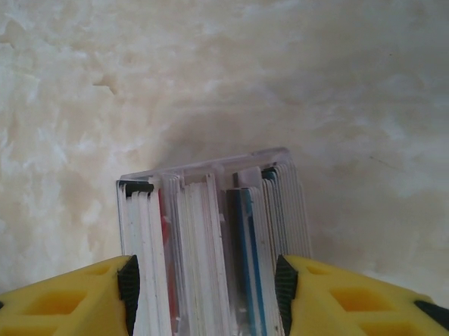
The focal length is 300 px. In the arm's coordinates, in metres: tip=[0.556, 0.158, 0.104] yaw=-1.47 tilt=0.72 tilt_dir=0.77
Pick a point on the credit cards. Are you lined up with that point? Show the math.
Credit cards: pixel (207, 230)
Spot straight below the gripper: (243, 251)
Error right in the picture ≈ -0.014 m
Error up in the picture ≈ 0.007 m
Picture right, in the arm's axes = (cos(yaw), sin(yaw)) = (cos(-1.47), sin(-1.47)) = (0.101, -0.995)
Picture up, in the arm's axes = (-sin(yaw), cos(yaw)) = (0.995, 0.101)
Move = error right × picture right + error up × picture up = -0.014 × (0.101, -0.995) + 0.007 × (0.995, 0.101) = (0.006, 0.015) m
New position = tip + move = (0.556, 0.158) + (0.006, 0.015) = (0.562, 0.173) m
Length of the move = √(0.006² + 0.015²) = 0.016 m
Lined up (within 0.02 m)? 0.016 < 0.02, so yes
